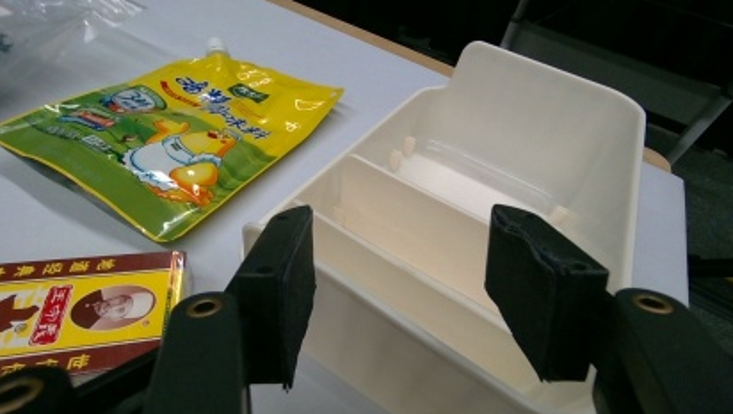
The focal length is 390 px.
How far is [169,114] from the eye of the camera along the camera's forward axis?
0.912 feet

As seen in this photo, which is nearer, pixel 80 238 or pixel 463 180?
pixel 80 238

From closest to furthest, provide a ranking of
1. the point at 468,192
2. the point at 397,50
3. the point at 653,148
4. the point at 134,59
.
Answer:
the point at 468,192
the point at 134,59
the point at 397,50
the point at 653,148

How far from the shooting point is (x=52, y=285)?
174mm

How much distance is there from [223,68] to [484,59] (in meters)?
0.225

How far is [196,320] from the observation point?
63 mm

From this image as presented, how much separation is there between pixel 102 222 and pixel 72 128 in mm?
68

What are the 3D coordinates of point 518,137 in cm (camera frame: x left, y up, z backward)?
(-11.6, 5.3, -29.4)

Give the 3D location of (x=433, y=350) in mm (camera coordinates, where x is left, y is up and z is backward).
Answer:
(-19, -42, -112)

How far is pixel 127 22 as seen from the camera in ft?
1.327

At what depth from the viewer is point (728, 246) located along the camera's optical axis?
136.2 cm

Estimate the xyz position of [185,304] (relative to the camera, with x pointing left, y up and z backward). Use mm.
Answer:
(31, -17, -67)

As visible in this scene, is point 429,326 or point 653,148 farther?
point 653,148

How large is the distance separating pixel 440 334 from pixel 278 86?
0.872 feet

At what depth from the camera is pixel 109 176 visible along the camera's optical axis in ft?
0.734

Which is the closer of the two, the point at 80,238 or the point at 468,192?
the point at 80,238

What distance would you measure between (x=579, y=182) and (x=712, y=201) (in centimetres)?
176.8

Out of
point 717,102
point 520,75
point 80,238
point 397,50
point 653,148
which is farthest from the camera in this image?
point 653,148

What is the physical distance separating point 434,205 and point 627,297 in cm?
13.3

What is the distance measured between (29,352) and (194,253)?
0.280 feet

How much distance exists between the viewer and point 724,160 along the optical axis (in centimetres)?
179.1

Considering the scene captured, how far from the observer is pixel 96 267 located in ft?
0.601

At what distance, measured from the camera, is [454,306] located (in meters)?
0.157
